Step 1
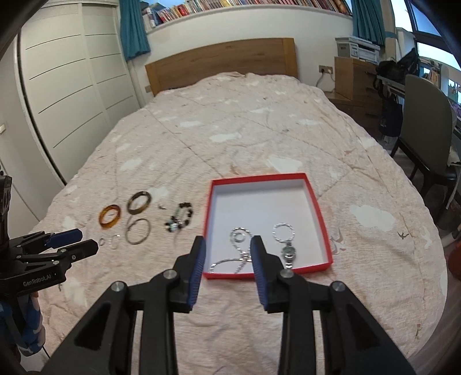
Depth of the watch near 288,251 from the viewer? 27.2 centimeters.
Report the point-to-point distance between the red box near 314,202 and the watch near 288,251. 10.9 centimeters.
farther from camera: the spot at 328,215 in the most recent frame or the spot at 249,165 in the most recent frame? The spot at 249,165 in the most recent frame.
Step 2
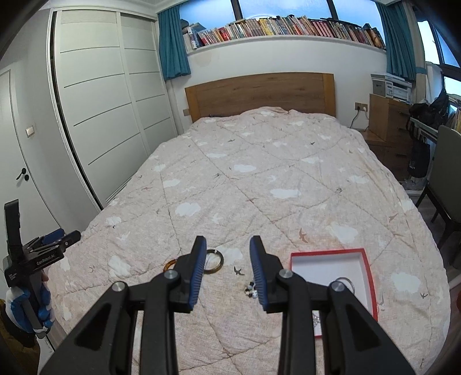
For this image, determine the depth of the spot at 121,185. 124.1 centimeters.
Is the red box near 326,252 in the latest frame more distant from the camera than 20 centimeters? Yes.
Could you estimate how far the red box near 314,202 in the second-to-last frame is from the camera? 30.8 centimeters.
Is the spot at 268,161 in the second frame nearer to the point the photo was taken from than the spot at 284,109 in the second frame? Yes.
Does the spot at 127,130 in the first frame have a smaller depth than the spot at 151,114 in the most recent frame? Yes.
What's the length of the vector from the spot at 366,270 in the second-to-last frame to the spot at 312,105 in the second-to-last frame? 84.3 centimeters.
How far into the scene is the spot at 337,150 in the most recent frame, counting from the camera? 85.7 centimeters.
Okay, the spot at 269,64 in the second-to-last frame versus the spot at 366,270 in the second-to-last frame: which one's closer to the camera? The spot at 366,270 in the second-to-last frame.
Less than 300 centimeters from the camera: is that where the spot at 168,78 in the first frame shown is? Yes.
